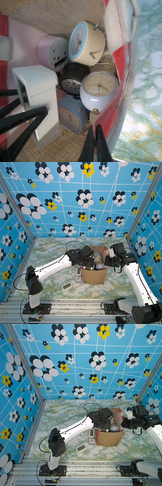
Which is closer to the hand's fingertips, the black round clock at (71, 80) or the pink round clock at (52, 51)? the black round clock
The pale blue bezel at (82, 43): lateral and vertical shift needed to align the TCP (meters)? left: 0.015 m; up: 0.068 m
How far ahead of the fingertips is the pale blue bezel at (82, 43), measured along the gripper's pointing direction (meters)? 0.129 m
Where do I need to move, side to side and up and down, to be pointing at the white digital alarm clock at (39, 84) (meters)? left: 0.081 m; up: 0.017 m
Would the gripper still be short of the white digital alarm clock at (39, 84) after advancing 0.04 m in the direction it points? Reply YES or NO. YES
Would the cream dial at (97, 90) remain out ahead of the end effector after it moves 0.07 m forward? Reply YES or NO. YES
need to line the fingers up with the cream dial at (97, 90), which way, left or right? right
